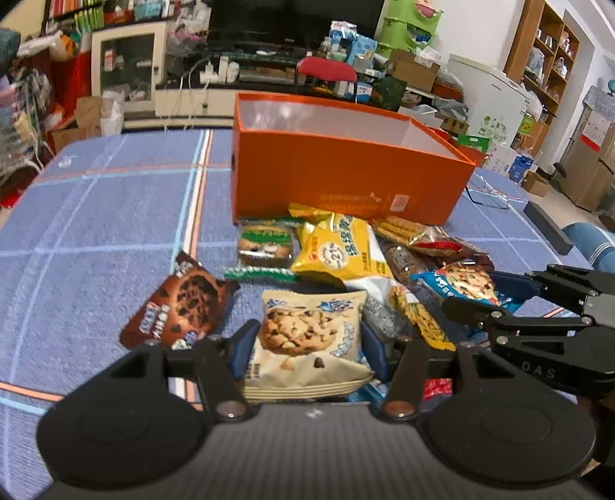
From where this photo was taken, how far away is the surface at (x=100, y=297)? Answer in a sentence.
It's 18.8 centimeters away.
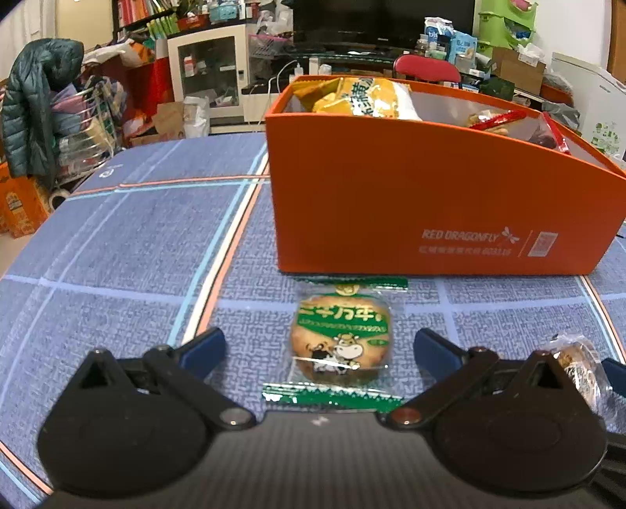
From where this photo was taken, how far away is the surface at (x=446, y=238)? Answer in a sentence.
It's 16.4 centimeters away.
